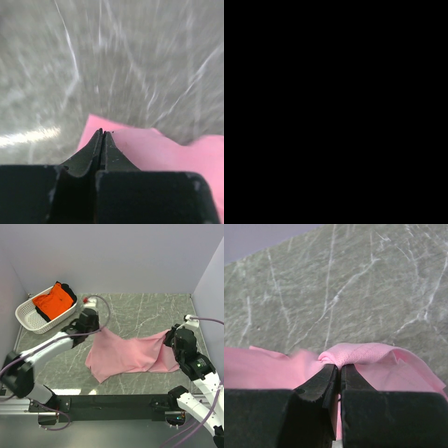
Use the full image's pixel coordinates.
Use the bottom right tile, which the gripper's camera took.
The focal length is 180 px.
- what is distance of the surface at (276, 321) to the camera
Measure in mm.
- In camera coordinates, the surface at (276, 321) has a depth of 507 mm.
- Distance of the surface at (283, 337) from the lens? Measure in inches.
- Relative to the camera, the surface at (283, 337) sits at a depth of 19.1 in.
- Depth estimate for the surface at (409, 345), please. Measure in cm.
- From the viewpoint of this photo, the surface at (409, 345) is 37.2 cm away.
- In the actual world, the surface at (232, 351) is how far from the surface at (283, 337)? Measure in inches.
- The distance from the surface at (232, 351) to the surface at (283, 337) is 6.1 in.
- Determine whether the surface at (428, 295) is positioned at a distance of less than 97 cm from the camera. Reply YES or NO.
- YES.
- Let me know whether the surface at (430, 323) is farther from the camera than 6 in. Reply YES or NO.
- YES.
